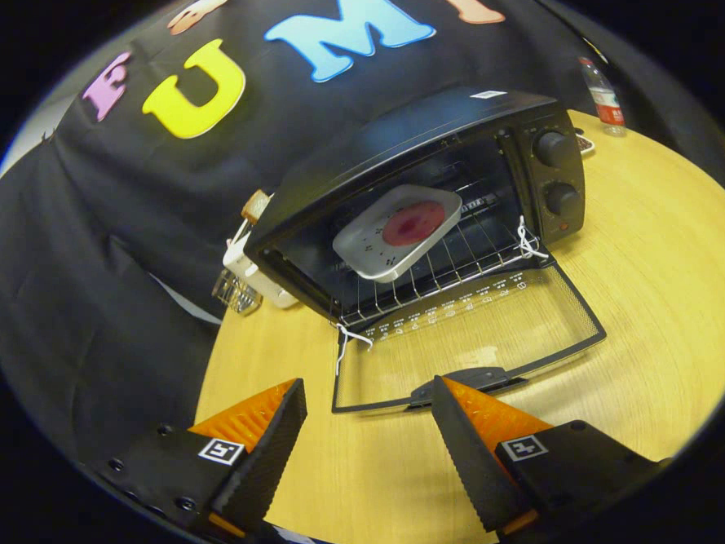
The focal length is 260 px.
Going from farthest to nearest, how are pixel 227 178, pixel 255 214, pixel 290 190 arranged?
pixel 227 178 → pixel 255 214 → pixel 290 190

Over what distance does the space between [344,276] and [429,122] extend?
24.6 centimetres

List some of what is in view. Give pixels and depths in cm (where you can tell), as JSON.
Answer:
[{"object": "black toaster oven", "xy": [415, 140], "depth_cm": 18.2}, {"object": "small glass", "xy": [237, 294]}, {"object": "white square plate", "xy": [382, 246], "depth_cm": 33.7}, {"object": "round wooden table", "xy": [658, 303]}, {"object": "plastic bottle", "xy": [603, 98]}, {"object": "wire rack", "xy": [451, 271]}]

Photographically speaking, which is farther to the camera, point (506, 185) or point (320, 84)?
point (320, 84)

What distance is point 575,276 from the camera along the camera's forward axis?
0.689 ft

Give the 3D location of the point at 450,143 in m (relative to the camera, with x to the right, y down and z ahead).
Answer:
(0.064, -0.110, 0.166)

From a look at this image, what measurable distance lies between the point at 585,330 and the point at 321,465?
0.304 m

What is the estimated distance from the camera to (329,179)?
0.760 feet

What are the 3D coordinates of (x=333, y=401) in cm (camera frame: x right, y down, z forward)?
(-3.2, 15.7, 24.6)

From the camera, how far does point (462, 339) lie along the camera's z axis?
24.1cm

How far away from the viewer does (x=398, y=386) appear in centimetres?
23.8

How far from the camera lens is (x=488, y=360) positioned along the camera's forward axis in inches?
8.14

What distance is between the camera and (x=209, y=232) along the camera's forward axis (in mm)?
707

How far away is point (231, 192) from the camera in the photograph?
0.630 metres

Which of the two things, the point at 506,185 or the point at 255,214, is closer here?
the point at 506,185

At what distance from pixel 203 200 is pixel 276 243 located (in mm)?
589

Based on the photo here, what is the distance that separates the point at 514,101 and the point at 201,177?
747 mm

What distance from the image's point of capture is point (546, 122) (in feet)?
0.448
